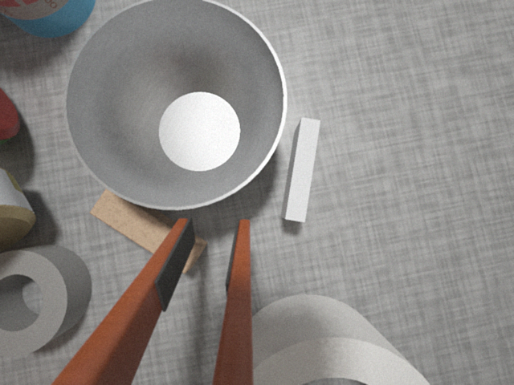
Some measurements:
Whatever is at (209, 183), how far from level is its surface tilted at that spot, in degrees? Around 45°.
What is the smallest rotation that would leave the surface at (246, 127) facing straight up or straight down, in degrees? Around 39°.
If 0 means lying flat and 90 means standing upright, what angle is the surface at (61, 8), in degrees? Around 88°.
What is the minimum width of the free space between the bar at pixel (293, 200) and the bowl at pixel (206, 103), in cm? Around 1.6 centimetres.
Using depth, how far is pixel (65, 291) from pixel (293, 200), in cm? Around 14.2 centimetres.
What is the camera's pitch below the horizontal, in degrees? Around 86°.
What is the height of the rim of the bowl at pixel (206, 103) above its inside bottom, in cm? Around 4.4 centimetres.
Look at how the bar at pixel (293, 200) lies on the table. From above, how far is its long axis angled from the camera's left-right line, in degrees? Around 80°.
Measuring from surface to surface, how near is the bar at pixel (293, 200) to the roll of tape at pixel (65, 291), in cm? Around 13.3 centimetres.
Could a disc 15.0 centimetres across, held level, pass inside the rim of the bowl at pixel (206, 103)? No.
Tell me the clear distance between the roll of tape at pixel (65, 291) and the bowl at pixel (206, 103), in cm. Around 6.7 centimetres.
